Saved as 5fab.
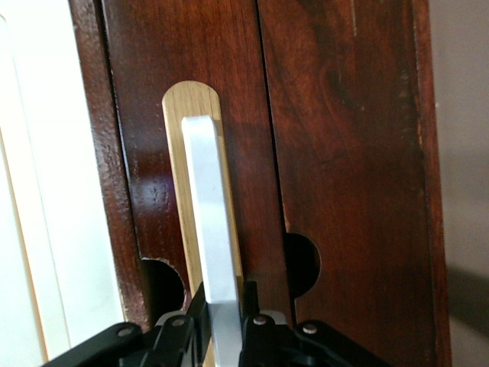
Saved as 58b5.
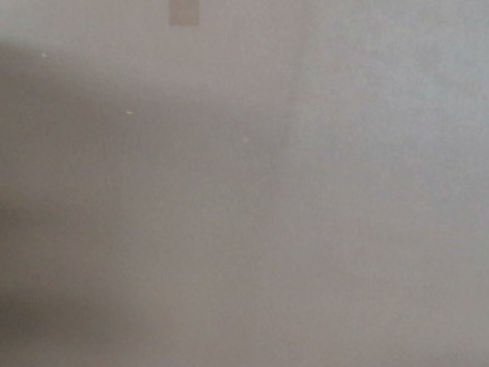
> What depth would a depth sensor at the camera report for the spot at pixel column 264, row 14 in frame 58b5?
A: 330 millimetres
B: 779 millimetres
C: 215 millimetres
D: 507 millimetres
D
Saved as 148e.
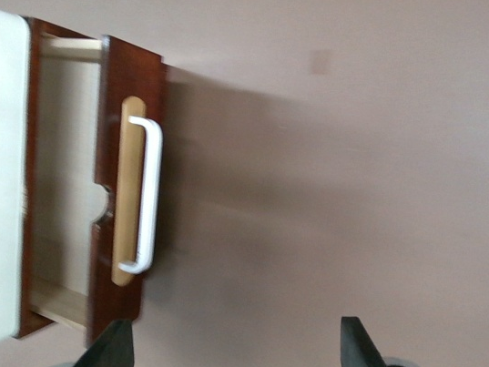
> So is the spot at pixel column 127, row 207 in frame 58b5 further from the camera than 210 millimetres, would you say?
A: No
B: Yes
B
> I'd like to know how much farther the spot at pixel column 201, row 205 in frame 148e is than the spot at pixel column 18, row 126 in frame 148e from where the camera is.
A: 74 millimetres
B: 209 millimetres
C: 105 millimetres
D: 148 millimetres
D
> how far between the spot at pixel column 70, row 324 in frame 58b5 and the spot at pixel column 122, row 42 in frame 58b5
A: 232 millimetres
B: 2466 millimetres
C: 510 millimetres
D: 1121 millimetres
A
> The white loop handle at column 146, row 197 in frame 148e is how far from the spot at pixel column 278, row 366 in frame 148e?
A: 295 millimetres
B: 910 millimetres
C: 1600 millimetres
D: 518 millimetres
A
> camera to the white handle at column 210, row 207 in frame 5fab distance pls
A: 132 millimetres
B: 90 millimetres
A
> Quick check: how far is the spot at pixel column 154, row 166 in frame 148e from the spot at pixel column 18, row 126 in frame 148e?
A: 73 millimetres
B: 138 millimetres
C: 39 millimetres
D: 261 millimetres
B
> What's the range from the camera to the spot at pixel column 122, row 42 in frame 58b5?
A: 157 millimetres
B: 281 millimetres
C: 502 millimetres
C
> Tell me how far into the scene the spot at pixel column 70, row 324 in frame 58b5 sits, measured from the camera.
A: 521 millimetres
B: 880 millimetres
A
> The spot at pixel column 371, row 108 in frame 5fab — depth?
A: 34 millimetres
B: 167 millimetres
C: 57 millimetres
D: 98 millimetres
B
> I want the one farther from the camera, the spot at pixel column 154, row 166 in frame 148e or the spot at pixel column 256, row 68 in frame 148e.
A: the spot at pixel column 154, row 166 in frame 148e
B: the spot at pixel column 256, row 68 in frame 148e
B
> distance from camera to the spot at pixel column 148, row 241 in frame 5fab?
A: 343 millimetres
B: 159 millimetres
B
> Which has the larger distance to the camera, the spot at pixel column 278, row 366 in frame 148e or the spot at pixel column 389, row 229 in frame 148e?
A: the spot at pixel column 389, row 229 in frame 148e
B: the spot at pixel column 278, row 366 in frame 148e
B
